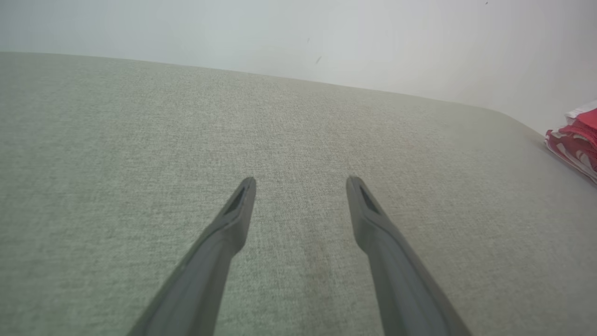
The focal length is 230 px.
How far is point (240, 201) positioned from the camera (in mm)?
91

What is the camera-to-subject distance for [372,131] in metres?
0.240

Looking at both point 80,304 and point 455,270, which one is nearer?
point 80,304

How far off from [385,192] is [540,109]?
108.2 cm

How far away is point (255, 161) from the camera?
16.4 centimetres

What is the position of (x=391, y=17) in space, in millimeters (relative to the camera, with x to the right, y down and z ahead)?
(204, -357, 488)

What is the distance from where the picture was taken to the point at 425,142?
251 mm

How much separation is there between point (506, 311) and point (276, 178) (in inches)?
6.50

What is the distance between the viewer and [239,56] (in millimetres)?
467

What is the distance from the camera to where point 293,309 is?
0.344 ft

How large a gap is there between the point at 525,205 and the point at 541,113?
0.972m

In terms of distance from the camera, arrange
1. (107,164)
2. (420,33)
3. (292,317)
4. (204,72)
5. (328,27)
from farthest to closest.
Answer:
(420,33), (328,27), (204,72), (107,164), (292,317)

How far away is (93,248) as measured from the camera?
0.101 meters

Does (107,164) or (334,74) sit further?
(334,74)

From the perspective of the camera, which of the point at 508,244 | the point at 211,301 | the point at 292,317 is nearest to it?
the point at 211,301

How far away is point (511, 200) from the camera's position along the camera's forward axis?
206 millimetres

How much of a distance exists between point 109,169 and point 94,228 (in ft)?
0.136

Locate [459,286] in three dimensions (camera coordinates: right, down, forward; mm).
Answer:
(97, 65, 133)

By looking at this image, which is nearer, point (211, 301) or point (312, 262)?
point (211, 301)

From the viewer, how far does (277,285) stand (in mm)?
109

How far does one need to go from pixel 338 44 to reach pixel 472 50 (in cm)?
38.6

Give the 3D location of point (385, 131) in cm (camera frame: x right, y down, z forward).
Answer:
(9.4, -5.2, 24.8)

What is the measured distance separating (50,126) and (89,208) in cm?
9.0
